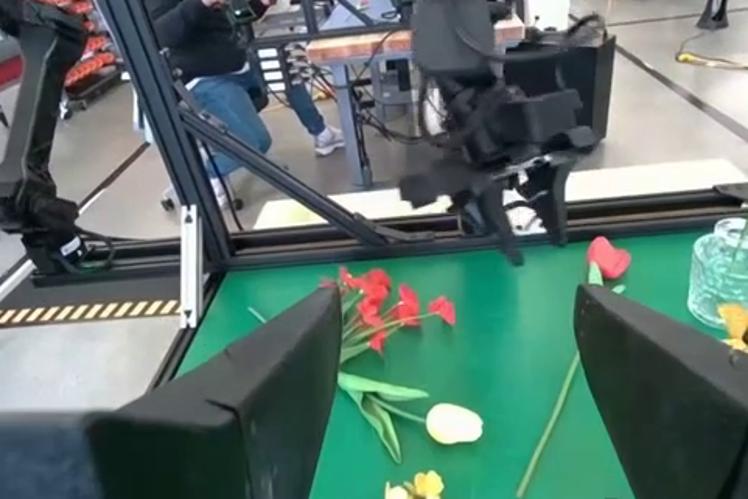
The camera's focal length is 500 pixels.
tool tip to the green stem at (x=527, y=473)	36.0 cm
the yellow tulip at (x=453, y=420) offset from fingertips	3.3 cm right, 25.2 cm down, 25.0 cm forward
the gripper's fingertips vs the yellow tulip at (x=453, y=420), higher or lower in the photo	higher
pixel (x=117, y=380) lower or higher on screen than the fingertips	lower
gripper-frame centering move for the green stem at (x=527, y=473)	9.1 cm right, 27.4 cm down
